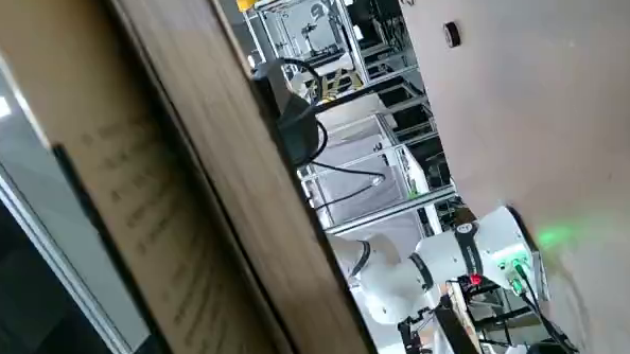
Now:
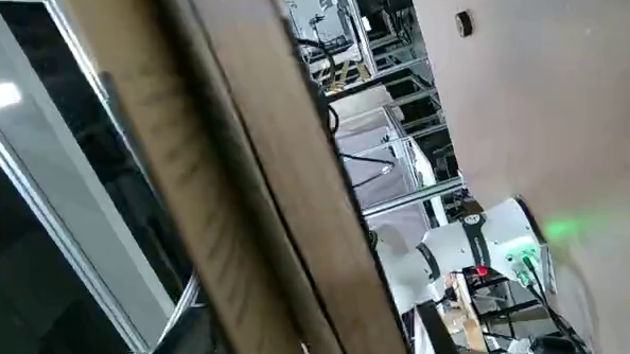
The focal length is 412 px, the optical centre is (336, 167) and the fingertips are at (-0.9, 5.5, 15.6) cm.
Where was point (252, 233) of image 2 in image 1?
[221, 256]
